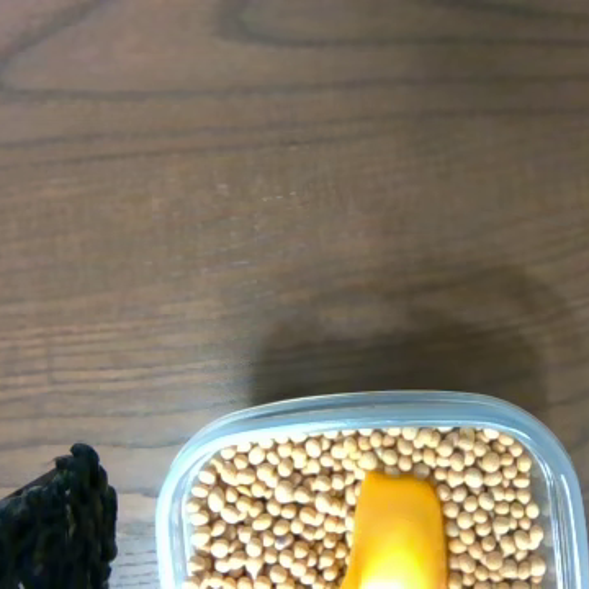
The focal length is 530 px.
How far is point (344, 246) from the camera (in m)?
0.27
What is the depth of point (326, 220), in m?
0.27
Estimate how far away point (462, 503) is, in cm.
21.0
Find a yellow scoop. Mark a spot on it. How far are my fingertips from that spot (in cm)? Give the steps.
Where the fingertips would meet: pixel (355, 486), depth: about 9.5 cm
Yellow scoop: pixel (400, 537), depth: about 19.0 cm
Forward = object depth - fingertip depth = 19.0 - 9.5 = 9.5 cm
Right of the fingertips: about 1.6 cm
Down from the fingertips: about 5.4 cm
Total distance = sqrt(forward^2 + right^2 + down^2) = sqrt(9.5^2 + 1.6^2 + 5.4^2) = 11.0 cm
